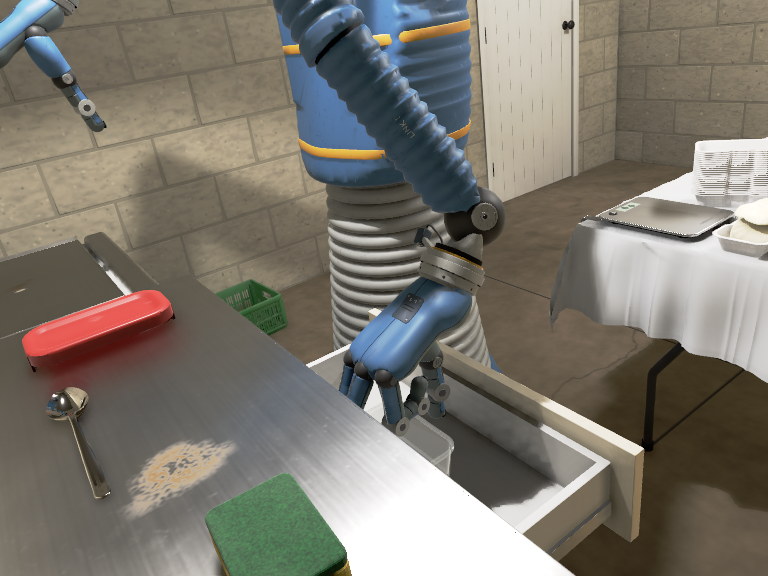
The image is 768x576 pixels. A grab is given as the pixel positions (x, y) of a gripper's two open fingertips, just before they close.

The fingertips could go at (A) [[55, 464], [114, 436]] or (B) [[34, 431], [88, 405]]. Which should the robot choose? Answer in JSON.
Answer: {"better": "A", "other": "misses"}

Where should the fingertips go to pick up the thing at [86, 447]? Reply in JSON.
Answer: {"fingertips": [[66, 454], [101, 438]]}

